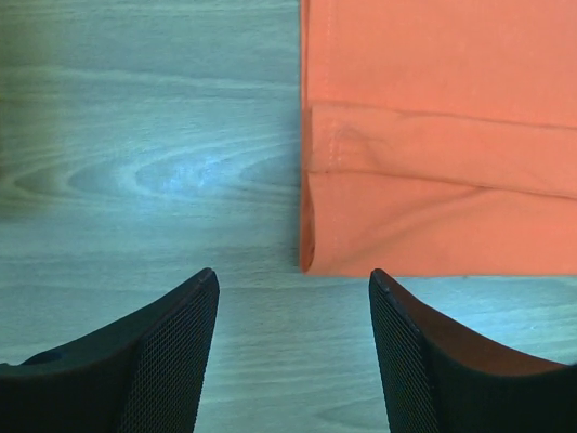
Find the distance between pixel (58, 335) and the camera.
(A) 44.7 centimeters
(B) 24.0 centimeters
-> (B) 24.0 centimeters
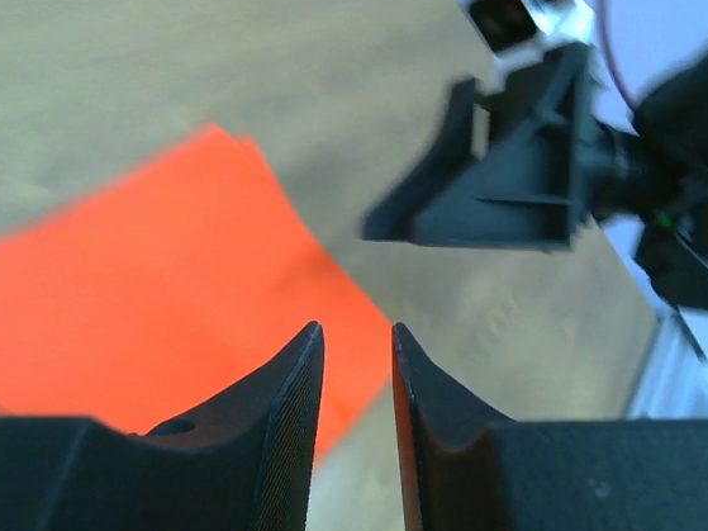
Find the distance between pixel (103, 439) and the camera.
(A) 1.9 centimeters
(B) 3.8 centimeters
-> (B) 3.8 centimeters
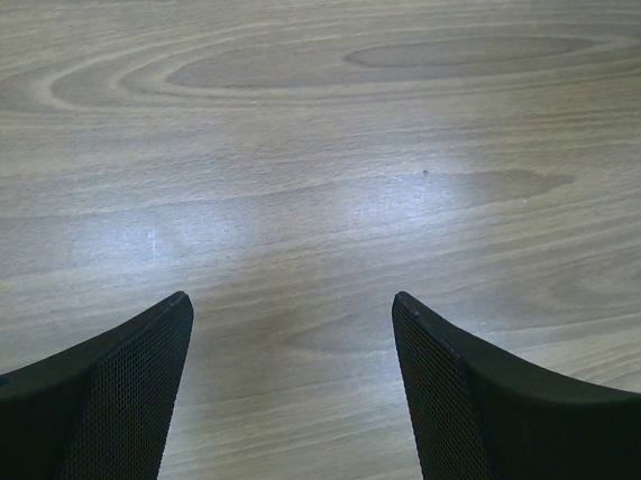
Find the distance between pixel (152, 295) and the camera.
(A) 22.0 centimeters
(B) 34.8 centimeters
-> (A) 22.0 centimeters
